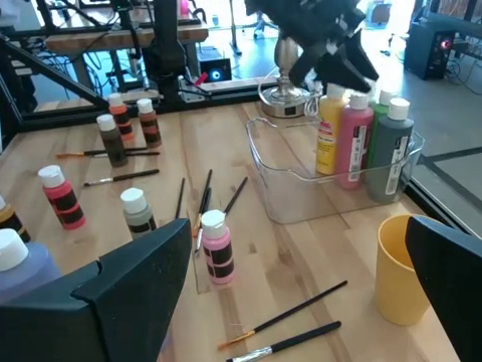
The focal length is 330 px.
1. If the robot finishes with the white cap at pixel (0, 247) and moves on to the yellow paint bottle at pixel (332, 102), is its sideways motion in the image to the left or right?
right
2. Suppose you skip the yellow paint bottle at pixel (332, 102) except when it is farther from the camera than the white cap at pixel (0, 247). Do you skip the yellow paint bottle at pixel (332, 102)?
no
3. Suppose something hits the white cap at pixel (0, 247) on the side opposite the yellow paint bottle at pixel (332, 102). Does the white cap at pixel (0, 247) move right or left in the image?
right
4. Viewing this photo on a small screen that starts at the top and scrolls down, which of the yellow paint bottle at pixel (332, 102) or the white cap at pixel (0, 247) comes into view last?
the white cap
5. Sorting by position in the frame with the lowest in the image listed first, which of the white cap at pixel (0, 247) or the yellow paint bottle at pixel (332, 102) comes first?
the white cap
